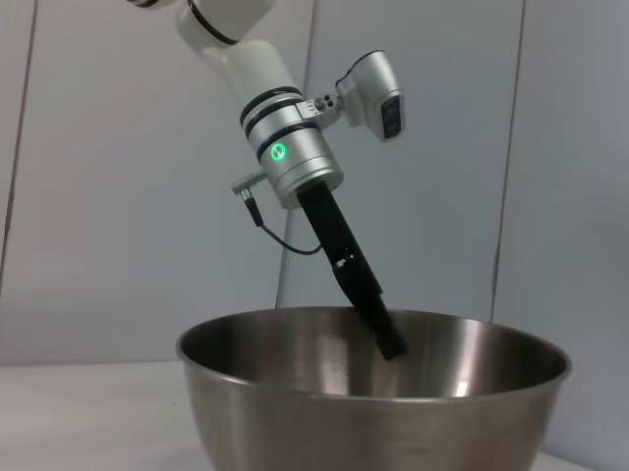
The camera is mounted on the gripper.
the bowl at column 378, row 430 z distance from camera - 9.8in.
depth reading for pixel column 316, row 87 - 33.1in.
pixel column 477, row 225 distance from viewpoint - 28.2in.
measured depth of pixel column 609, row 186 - 23.7in.
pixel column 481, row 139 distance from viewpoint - 28.4in.
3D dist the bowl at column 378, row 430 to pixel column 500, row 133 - 21.2in.
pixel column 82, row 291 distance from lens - 28.7in.
